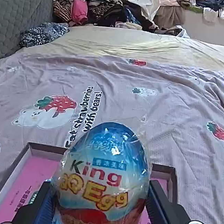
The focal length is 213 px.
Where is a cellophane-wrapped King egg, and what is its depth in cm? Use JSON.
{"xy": [104, 183], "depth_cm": 9.4}
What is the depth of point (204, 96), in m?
0.617
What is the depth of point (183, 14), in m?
2.150
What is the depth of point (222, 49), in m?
1.206
